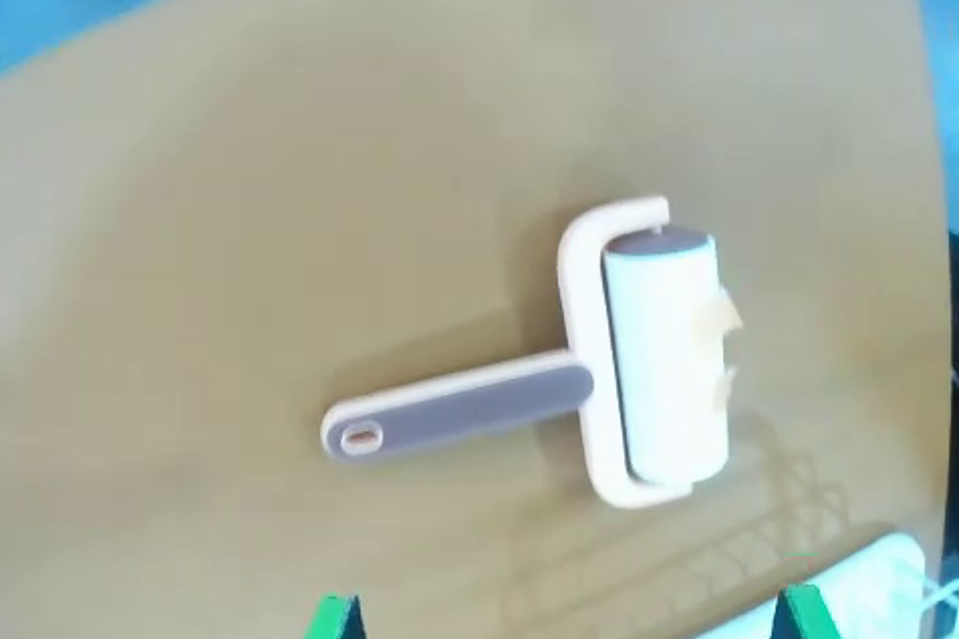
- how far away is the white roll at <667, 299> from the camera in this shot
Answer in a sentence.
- From the lens, the white roll at <667, 299> is about 27.1 cm away.
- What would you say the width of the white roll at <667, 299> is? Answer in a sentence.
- The span of the white roll at <667, 299> from edge to edge is 4.2 cm.
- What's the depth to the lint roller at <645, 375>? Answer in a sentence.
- In this image, the depth of the lint roller at <645, 375> is roughly 29.0 cm.
